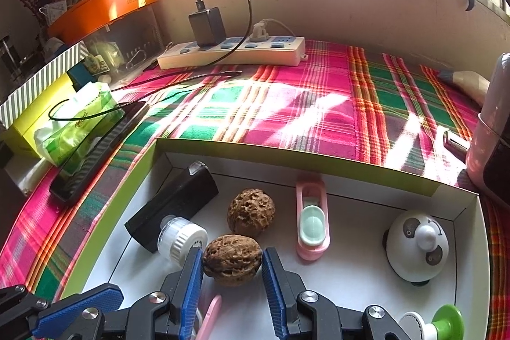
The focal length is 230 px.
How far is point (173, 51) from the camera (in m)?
0.347
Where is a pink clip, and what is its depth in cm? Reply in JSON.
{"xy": [314, 190], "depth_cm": 12.5}
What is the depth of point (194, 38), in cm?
44.1
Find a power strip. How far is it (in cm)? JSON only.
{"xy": [279, 49], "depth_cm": 25.4}
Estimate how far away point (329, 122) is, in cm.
18.6
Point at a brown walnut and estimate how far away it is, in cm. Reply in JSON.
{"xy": [231, 258], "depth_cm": 10.7}
